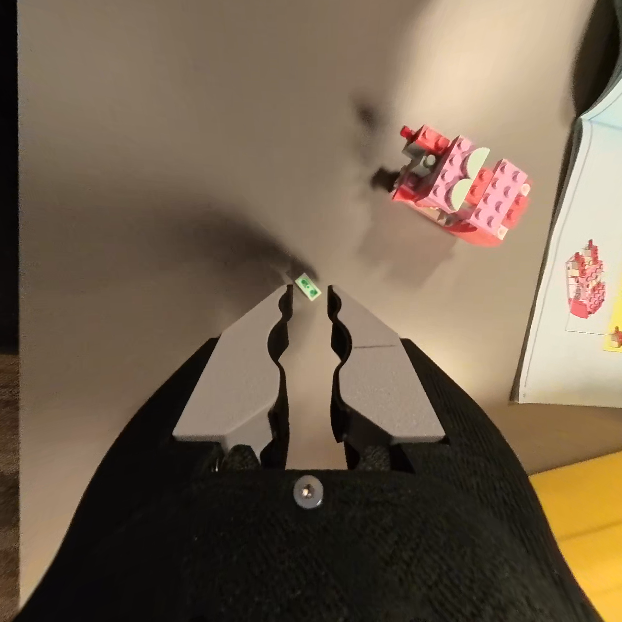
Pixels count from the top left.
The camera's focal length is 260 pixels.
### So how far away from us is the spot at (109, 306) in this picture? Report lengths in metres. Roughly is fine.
Estimated at 0.14 metres.

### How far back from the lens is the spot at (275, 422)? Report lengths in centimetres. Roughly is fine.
Roughly 7 centimetres.

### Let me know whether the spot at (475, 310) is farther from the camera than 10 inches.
No.

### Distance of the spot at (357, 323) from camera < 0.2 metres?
Yes.

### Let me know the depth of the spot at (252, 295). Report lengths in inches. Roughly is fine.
6 inches or so.

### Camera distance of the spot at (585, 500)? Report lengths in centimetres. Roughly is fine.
It's about 18 centimetres away.

